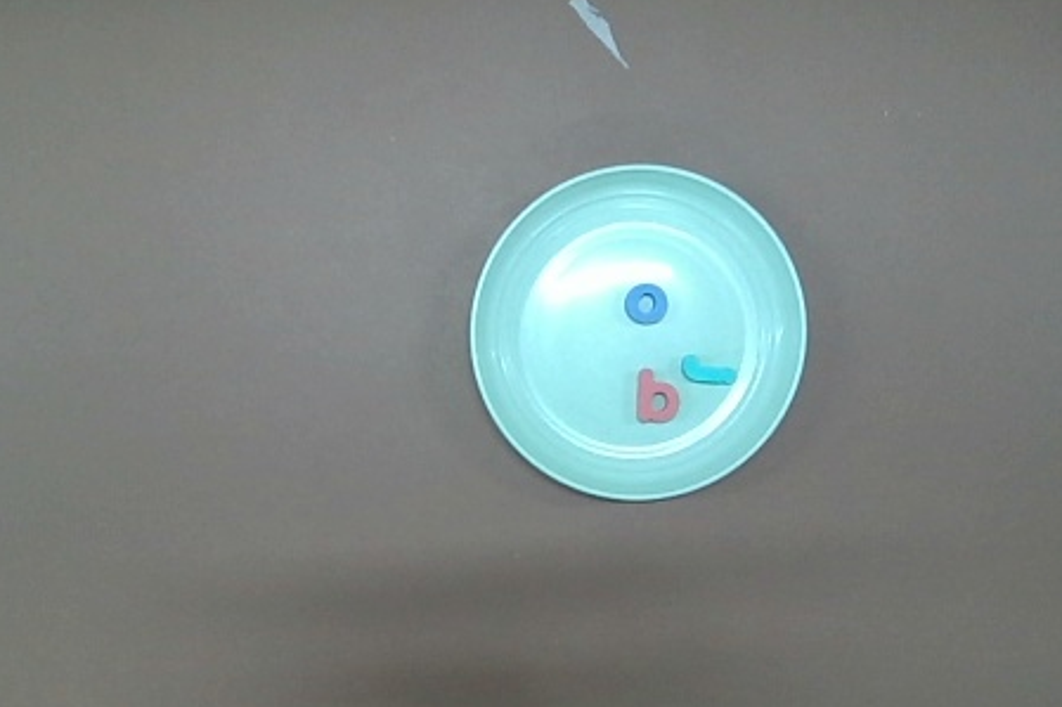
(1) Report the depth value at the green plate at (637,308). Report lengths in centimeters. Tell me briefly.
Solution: From the viewpoint of this photo, the green plate at (637,308) is 55.5 cm away.
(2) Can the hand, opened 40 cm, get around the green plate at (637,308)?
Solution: Yes.
